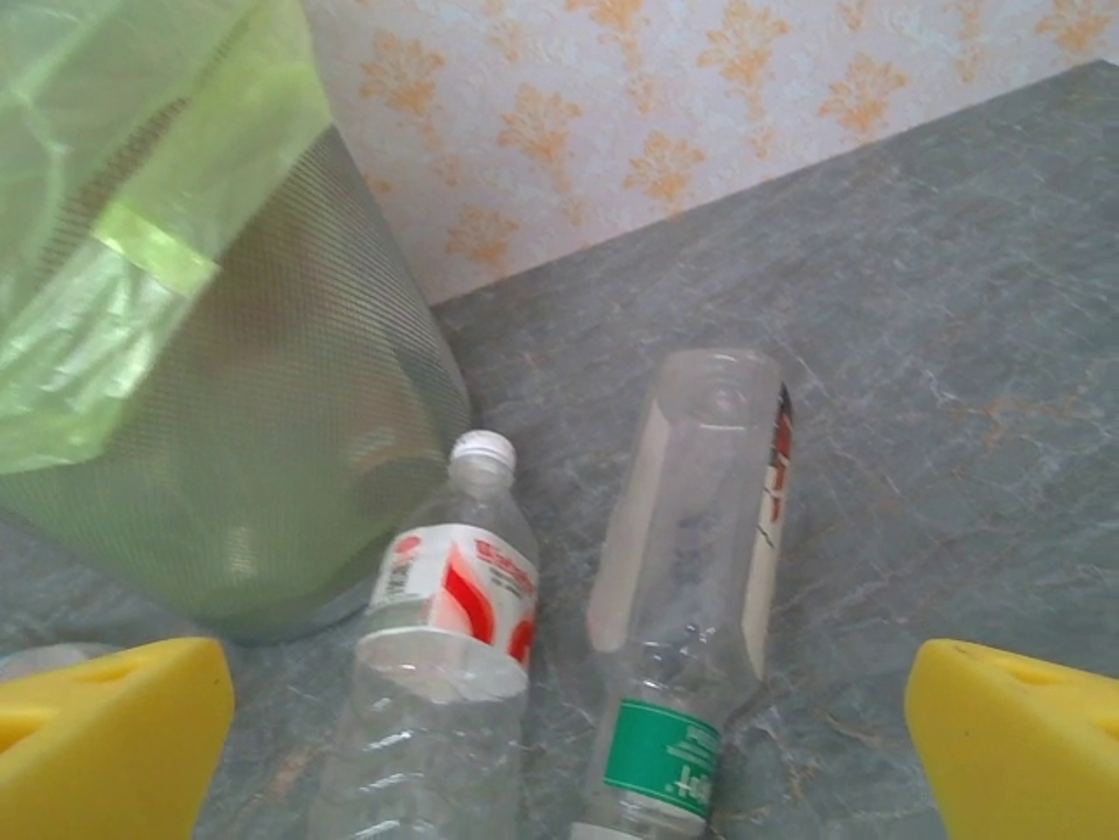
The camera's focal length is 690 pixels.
Looking from the camera, where would a wedge on the green label @ 661,760 stop it from drifting sideways into the red-and-white label @ 476,581, left or right?
=> left
Camera's view: is rightward or leftward the way to push the green label @ 661,760 so it ends up touching the red-and-white label @ 476,581?
=> leftward
